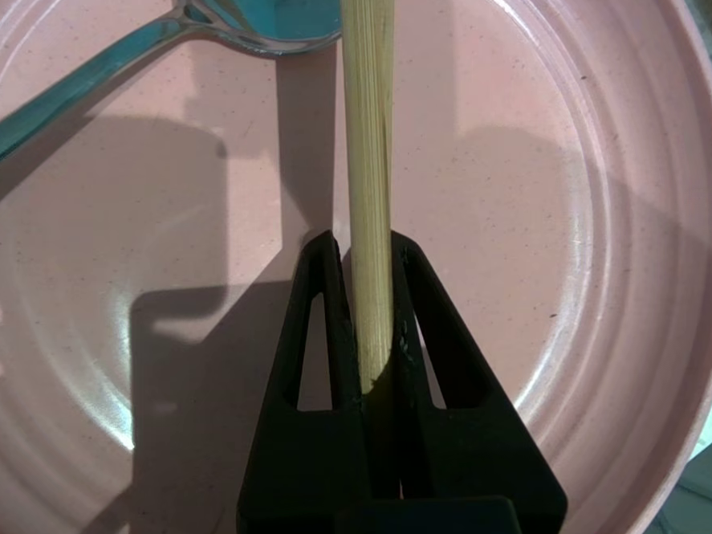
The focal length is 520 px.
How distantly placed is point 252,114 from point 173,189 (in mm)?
28

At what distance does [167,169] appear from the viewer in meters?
0.124

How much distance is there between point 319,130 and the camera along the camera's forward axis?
137 millimetres

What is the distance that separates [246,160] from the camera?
0.430 feet

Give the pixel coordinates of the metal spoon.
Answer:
(50, 116)

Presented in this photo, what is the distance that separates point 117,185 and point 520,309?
109 mm

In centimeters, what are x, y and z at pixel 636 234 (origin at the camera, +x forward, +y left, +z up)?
(14.9, -7.8, 0.9)

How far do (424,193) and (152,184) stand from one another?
0.228 feet

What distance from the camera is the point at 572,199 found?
0.491 ft

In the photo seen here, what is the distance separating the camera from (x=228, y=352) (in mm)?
129

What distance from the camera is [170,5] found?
0.123m

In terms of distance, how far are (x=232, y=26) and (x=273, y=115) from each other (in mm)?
23

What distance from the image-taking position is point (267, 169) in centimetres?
13.3

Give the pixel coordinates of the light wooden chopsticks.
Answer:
(368, 140)

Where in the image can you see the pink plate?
(533,219)

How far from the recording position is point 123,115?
0.120 m

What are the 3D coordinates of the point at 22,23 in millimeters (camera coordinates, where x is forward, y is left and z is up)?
(112, 74, 54)
